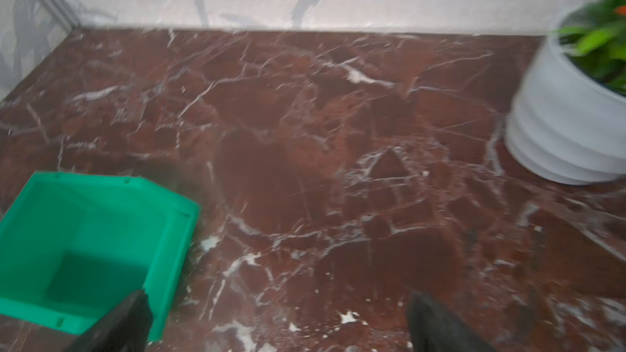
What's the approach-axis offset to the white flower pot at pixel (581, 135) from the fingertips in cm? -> 12.5 centimeters.
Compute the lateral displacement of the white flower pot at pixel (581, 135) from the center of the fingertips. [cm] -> Right: 24.2 centimeters.
